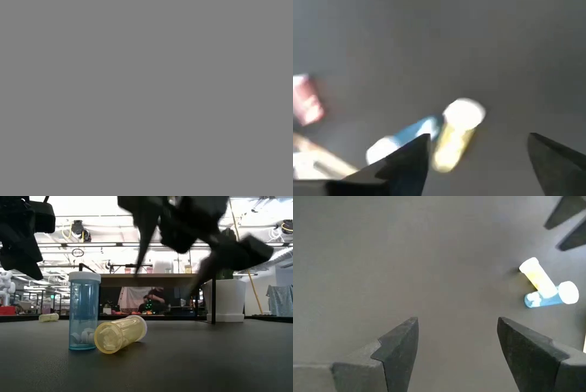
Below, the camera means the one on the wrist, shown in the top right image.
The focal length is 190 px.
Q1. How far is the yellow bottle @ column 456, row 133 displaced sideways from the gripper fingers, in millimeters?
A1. left by 14

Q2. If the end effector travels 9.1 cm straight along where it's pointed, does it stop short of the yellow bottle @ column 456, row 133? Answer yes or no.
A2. no

